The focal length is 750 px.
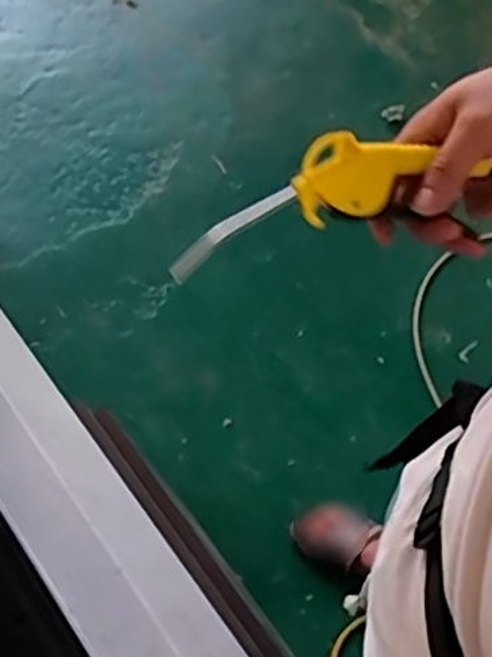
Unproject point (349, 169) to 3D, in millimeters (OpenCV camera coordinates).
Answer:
(67, -102, 484)

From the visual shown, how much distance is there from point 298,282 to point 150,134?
621 mm

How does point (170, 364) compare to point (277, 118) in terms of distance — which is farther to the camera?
point (277, 118)

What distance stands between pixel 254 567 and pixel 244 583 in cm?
3.5

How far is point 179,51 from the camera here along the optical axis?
6.913 ft

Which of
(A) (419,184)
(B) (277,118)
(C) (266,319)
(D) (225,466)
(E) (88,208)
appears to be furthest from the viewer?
(B) (277,118)

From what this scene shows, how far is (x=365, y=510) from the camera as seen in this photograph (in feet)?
4.741

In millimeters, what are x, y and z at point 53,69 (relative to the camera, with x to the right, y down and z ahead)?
(-525, -706, 2105)

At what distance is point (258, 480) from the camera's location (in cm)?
145.3

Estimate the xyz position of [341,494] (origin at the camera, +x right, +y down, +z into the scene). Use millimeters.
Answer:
(186, 323, 1451)

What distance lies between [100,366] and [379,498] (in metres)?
0.629

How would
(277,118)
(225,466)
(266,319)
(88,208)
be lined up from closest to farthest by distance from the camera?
1. (225,466)
2. (266,319)
3. (88,208)
4. (277,118)

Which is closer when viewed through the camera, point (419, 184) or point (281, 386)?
point (419, 184)

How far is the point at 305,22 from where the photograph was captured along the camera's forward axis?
87.15 inches

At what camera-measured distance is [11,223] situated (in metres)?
1.811

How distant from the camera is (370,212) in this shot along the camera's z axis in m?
0.489

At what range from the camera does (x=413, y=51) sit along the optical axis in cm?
218.5

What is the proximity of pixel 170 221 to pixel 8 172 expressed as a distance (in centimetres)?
42.5

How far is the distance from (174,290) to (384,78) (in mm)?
935

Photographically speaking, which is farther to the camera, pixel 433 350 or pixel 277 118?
pixel 277 118

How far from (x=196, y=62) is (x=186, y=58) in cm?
2.9

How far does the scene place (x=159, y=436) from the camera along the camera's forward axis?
1491 millimetres

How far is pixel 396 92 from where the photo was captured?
7.027 feet
